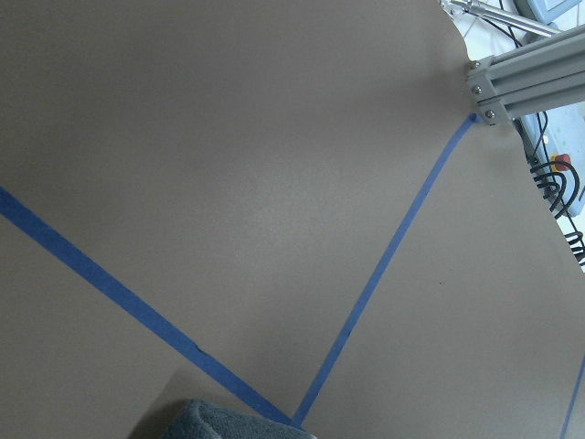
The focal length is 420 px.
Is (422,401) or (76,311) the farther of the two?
(422,401)

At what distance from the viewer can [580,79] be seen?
0.383 m

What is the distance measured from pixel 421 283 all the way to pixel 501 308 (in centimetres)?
13.8

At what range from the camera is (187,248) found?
0.266 m

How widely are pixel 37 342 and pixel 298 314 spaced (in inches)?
6.50

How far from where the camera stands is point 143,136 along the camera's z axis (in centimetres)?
25.3

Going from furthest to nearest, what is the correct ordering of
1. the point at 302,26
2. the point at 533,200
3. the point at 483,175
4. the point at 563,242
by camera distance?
the point at 563,242 > the point at 533,200 > the point at 483,175 > the point at 302,26

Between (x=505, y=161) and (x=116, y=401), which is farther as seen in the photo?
(x=505, y=161)

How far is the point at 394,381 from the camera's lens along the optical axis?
1.199 feet

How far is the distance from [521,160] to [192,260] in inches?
16.60

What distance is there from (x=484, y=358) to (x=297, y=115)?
1.060 ft

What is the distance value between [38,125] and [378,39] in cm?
28.0

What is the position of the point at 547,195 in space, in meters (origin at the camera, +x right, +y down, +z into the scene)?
(0.358, -0.037, 0.596)

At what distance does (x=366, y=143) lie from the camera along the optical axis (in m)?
0.359

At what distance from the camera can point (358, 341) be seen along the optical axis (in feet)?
1.129

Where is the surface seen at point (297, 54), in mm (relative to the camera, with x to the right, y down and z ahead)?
(4, -127, 322)

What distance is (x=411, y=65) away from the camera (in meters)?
0.397

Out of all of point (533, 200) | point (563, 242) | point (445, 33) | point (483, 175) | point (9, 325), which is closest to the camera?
point (9, 325)

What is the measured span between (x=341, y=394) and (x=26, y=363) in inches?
8.57

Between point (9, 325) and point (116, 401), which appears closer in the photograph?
point (9, 325)

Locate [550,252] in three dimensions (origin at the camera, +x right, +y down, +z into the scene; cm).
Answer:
(32.7, 4.0, 53.7)

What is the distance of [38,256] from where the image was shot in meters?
0.220

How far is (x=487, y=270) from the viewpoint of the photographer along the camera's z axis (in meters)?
0.454
